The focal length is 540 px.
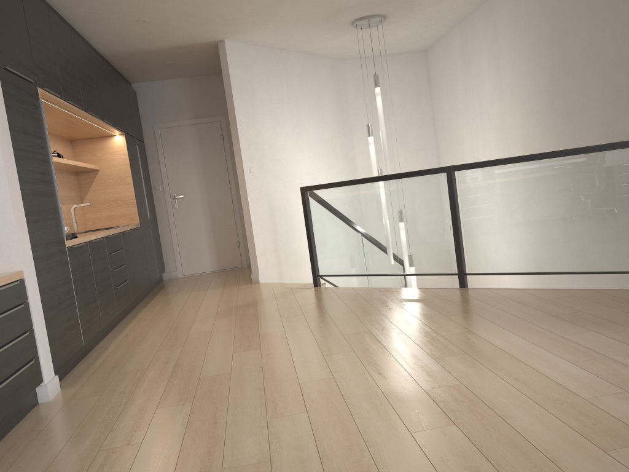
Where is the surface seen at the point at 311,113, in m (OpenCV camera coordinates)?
(-0.04, -1.59, 7.06)

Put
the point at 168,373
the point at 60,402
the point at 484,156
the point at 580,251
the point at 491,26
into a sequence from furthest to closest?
the point at 484,156 → the point at 491,26 → the point at 580,251 → the point at 168,373 → the point at 60,402

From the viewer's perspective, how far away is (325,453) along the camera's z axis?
2.02 m

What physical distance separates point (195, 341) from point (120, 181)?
3017mm

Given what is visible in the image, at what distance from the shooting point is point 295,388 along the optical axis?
2.72 meters

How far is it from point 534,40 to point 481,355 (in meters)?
3.49

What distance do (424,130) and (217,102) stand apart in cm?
298

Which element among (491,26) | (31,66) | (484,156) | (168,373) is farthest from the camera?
(484,156)

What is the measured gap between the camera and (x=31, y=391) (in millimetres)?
2873

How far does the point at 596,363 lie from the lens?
251 centimetres

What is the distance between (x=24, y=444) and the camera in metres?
2.49

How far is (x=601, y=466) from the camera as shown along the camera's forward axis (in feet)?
5.55

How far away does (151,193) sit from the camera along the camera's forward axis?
290 inches

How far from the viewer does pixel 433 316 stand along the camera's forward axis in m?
3.70

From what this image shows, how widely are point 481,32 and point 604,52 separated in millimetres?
2120

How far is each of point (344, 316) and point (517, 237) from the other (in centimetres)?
145

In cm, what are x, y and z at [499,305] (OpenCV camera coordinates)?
(128, 48, 375)

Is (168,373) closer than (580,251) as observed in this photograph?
Yes

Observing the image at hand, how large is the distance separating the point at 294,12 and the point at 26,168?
3155 millimetres

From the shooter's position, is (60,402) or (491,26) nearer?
(60,402)

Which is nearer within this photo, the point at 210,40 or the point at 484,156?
the point at 210,40

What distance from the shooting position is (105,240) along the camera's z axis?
4.74 meters

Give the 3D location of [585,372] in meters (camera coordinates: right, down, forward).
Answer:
(1.21, 0.61, 2.43)
